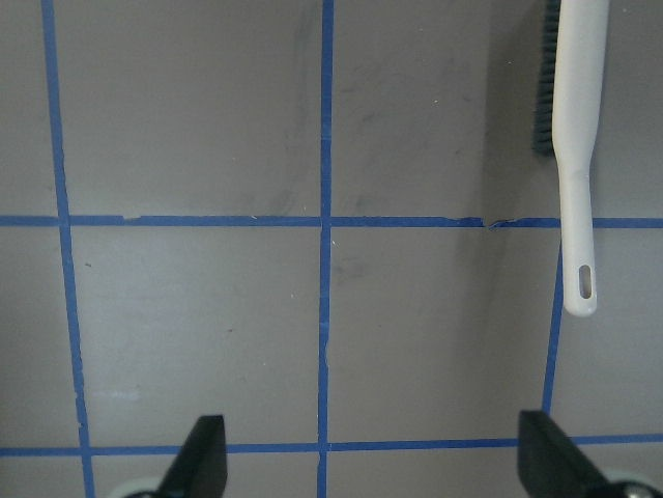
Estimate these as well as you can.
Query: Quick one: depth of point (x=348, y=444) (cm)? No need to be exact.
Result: 51
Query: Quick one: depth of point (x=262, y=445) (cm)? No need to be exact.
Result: 50
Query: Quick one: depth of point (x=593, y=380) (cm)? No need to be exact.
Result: 51
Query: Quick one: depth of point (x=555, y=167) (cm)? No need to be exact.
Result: 46
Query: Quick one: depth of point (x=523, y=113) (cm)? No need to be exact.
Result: 45
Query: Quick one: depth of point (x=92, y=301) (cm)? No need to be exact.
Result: 46
